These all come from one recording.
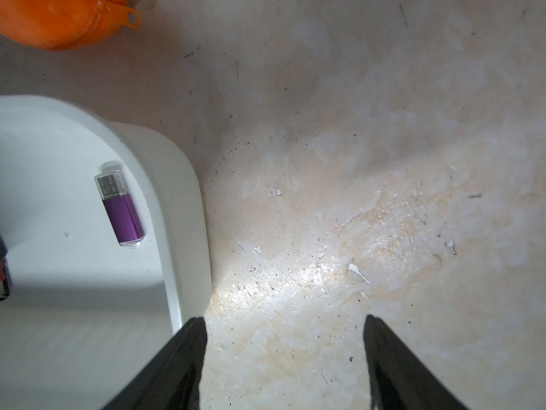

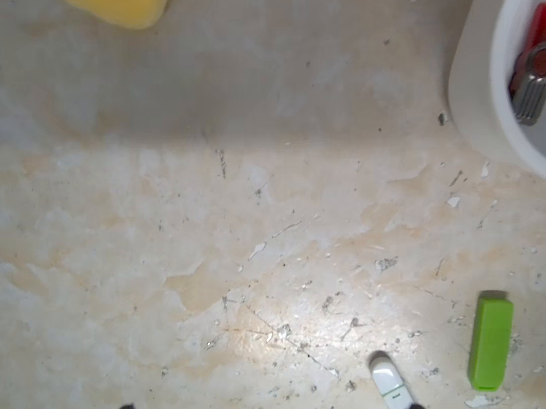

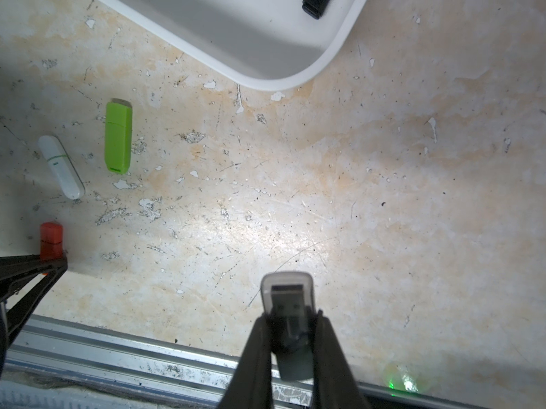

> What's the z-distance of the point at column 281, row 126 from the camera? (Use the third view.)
202 millimeters
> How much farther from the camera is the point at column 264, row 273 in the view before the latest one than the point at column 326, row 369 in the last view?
151 millimeters
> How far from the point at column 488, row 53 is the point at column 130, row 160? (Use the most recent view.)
319 millimeters
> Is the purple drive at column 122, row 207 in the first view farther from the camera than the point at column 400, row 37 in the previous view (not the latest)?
no
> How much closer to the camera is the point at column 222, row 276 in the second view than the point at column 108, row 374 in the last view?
80 millimeters
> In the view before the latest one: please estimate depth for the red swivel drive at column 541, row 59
178 millimeters
